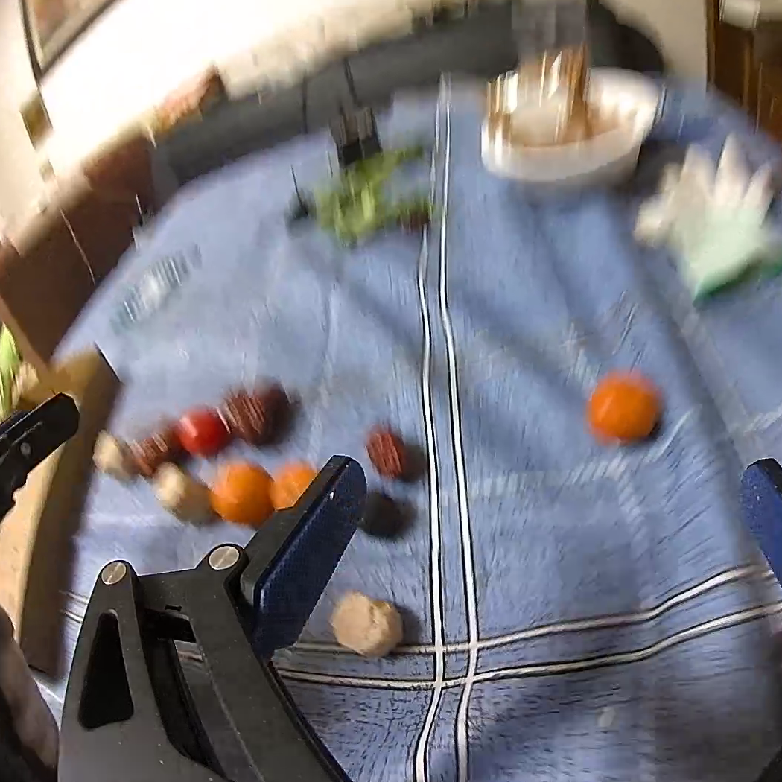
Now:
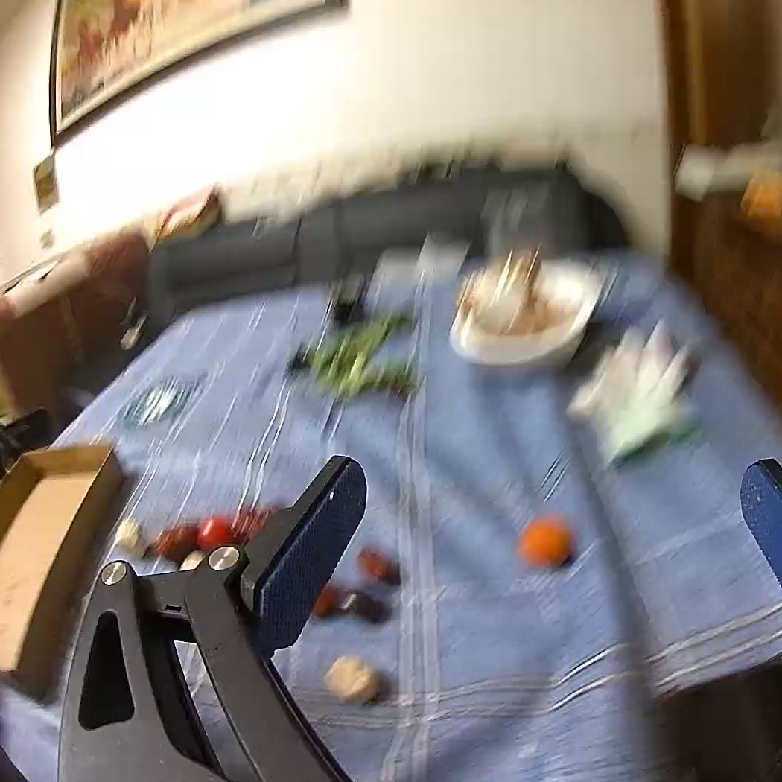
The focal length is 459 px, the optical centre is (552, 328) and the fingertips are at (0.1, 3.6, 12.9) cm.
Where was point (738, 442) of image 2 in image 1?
out of view
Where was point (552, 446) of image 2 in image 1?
[617, 278]
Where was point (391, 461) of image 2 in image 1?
[411, 311]
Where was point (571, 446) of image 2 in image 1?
[641, 277]
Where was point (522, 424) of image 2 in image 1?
[574, 252]
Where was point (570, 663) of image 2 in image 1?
[663, 591]
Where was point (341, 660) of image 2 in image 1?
[352, 596]
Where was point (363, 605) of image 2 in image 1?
[378, 509]
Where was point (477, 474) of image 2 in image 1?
[520, 317]
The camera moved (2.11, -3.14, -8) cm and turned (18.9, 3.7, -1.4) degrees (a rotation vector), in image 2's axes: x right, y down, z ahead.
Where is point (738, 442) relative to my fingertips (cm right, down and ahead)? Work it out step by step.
Match in image 1: out of view, so can't triangulate
Estimated depth ≈ 33.3 cm
Right of the camera ≈ 14.7 cm
Down from the camera ≈ 9.0 cm
From the fingertips = (right, down, depth) − fingertips = (14.7, 9.0, 33.3) − (0.1, 3.6, 12.9) = (14.6, 5.4, 20.4) cm
Between the fingers? no
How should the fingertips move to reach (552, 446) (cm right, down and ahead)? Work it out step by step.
Match in image 1: (617, 278)
Lens distortion: small
With the camera's turn undone = (617, 278) rotated by (-18.9, -3.7, 1.4) degrees = (587, 432)
Parallax in x = 587 − 552 = 35 px
Pixels from centre = 587 − 552 = 35 px
Depth = (focal length × move right − pixels from centre × move ahead) / parallax = (459 × 2.11 − 35 × (-8)) / 35 = (968.49 − (-280)) / 35 = 1248.49 / 35 = 35.7 cm
Right of the camera ≈ 0.0 cm
Down from the camera ≈ 9.4 cm
From the fingertips = (right, down, depth) − fingertips = (0.0, 9.4, 35.7) − (0.1, 3.6, 12.9) = (-0.1, 5.8, 22.8) cm
Between the fingers? no
